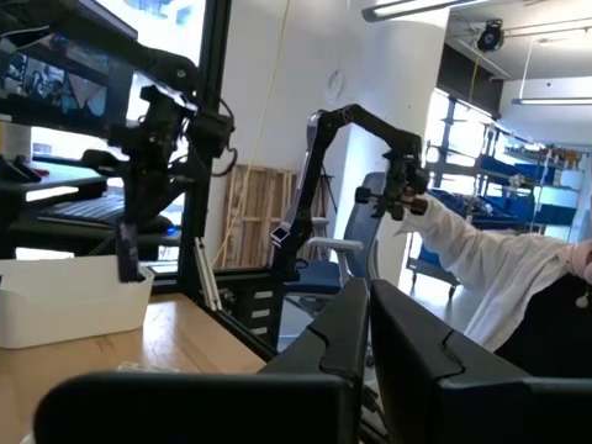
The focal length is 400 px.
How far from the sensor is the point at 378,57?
3.040 metres

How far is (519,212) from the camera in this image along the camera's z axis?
151.16 inches

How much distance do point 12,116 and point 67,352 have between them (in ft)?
2.190

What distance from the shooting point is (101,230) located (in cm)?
91.7

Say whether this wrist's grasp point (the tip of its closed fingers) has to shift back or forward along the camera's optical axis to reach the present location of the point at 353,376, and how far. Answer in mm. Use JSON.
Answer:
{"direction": "back", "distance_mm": 51}

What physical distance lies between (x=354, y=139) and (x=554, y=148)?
231.9 cm

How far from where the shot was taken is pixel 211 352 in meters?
0.585

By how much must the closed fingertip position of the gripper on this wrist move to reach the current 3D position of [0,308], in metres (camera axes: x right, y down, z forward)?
(-0.377, 0.086, 0.404)

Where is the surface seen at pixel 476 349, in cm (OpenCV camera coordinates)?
(3.0, 2.1, 6.4)

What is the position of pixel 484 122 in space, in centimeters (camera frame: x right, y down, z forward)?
(198.5, -104.7, 405.0)

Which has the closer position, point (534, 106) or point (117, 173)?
point (117, 173)

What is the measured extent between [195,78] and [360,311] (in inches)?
25.68

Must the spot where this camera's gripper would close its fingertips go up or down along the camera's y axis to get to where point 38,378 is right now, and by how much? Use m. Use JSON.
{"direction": "down", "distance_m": 0.158}

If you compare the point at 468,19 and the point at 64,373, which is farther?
the point at 468,19

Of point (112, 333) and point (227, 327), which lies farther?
point (227, 327)

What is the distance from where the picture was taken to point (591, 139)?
3.723 meters

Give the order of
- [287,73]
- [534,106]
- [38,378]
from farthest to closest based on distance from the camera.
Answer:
[534,106] > [287,73] > [38,378]

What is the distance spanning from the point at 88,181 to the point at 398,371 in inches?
52.96

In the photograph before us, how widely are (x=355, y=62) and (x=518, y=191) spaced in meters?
2.108

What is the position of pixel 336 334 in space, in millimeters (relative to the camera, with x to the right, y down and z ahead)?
(7, 20, 71)

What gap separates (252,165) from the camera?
3504 mm

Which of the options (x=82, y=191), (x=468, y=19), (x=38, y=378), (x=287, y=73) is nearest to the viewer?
(x=38, y=378)

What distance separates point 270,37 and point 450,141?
2052 mm

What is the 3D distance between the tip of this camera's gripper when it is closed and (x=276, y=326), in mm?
871

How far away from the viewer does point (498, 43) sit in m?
3.642

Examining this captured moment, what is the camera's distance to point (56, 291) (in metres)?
0.654

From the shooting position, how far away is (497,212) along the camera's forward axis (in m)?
3.759
